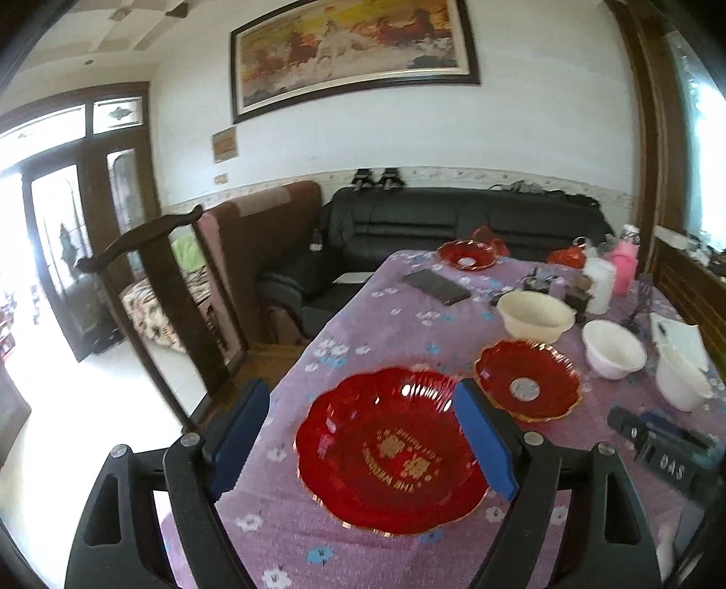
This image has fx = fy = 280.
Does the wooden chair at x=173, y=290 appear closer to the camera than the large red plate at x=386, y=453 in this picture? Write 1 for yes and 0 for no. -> 0
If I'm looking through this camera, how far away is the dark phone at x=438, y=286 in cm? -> around 60.3 cm
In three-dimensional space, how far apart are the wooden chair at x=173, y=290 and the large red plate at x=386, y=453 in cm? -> around 65.2 cm
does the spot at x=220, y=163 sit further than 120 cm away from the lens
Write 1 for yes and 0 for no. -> 1
